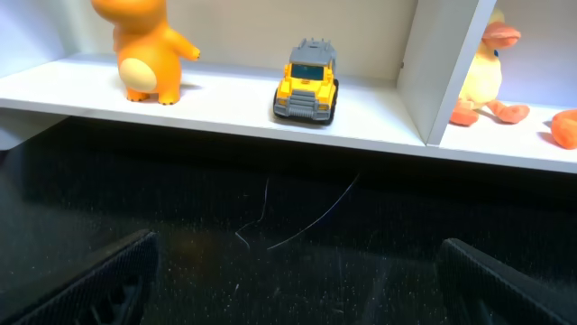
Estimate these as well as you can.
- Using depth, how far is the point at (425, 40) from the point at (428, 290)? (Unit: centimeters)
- 26.0 centimeters
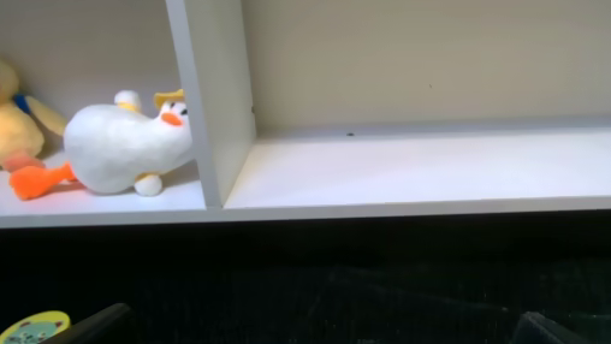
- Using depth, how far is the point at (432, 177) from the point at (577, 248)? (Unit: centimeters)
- 17.0 centimeters
